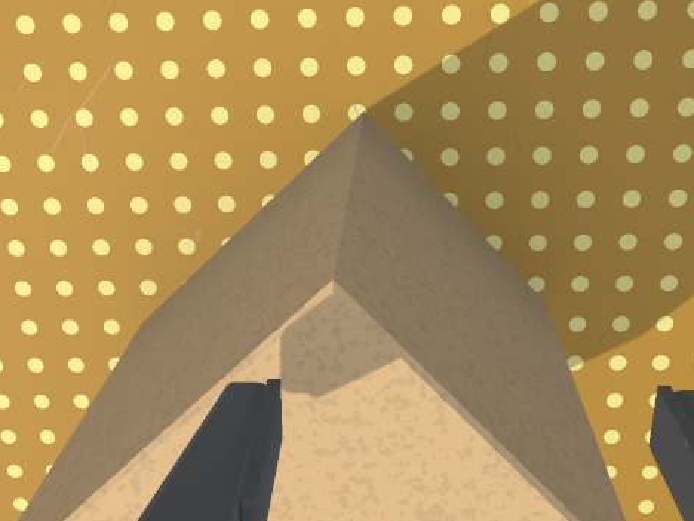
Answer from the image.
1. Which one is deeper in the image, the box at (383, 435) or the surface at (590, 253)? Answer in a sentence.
I think the surface at (590, 253).
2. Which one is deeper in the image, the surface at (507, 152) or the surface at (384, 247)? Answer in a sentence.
I think the surface at (507, 152).
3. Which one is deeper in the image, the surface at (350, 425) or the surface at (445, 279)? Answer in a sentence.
I think the surface at (445, 279).
